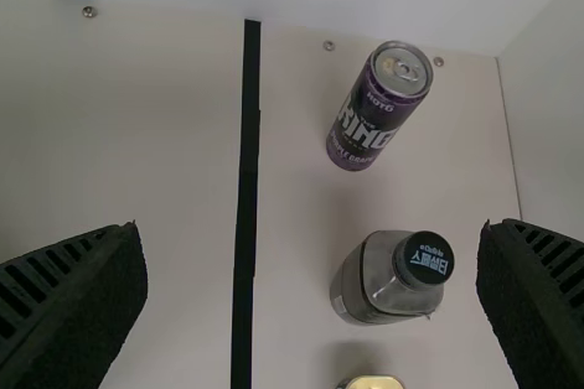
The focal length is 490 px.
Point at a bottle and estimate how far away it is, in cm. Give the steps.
Location: (393, 275)
Endpoints: (392, 231), (392, 321)
Apparent size = 321 - 231 = 90 px
Physical size ≈ 6.9 cm
Depth = focal length · physical size / apparent size = 490 · 6.9 / 90 = 37.6 cm
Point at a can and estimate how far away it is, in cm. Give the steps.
Location: (393, 83)
Endpoints: (349, 92), (404, 121)
Apparent size = √((404 - 349)² + (121 - 92)²) = 62 px
Physical size ≈ 5.4 cm
Depth = focal length · physical size / apparent size = 490 · 5.4 / 62 = 42.7 cm
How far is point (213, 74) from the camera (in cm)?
51.8
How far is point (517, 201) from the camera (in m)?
0.571
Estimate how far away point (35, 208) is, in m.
0.427
